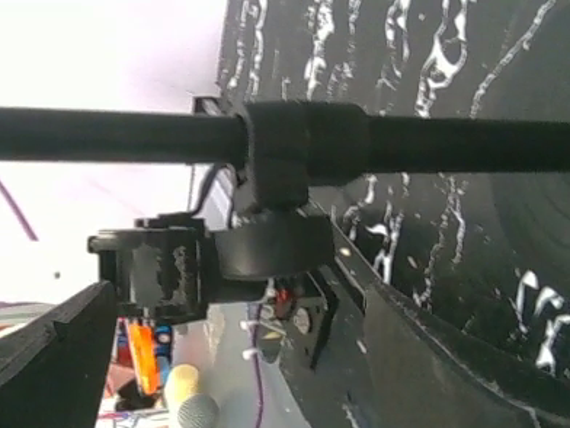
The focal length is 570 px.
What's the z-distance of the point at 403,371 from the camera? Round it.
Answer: 4 inches
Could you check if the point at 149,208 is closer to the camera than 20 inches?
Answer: no
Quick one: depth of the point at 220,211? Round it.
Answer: 26 inches
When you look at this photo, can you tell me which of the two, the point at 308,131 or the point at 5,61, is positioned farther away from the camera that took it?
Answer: the point at 5,61
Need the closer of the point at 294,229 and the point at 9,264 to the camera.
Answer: the point at 294,229
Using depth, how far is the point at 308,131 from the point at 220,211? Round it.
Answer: 21 inches
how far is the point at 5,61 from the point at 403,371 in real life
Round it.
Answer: 25 inches
